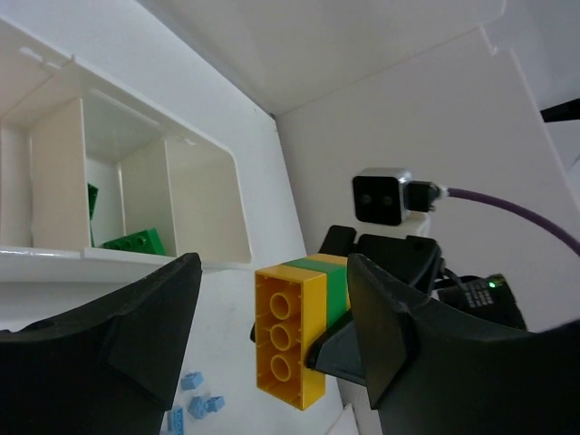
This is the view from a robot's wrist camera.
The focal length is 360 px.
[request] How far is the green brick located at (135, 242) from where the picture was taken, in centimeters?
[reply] I'd estimate 29.2 centimeters.
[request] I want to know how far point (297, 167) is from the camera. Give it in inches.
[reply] Close to 35.2 inches.
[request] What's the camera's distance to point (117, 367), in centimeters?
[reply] 7.7 centimeters.
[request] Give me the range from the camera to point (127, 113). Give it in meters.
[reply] Somewhere near 0.297 meters.
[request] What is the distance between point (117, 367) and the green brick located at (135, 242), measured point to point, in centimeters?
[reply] ~23.4 centimeters
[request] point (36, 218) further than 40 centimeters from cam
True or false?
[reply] False.
